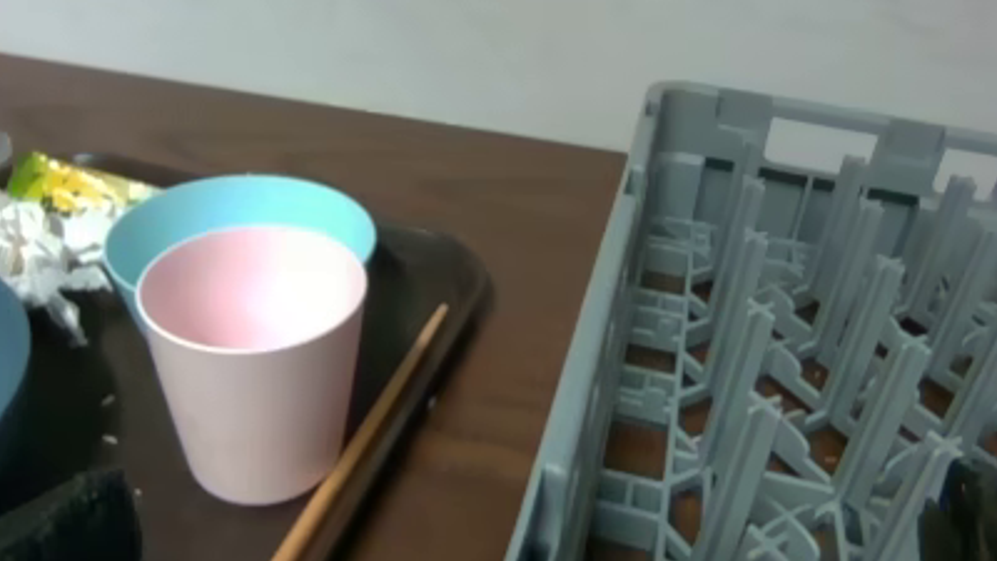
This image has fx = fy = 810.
To stop the white tissue from being pushed sideways into the cup, which side of the white tissue should a stopper go on, right or left, as the camera sees it?

right

Suppose an object were set at the exact midpoint of the white tissue and the cup. Would it show up left of the white tissue in the image?

no

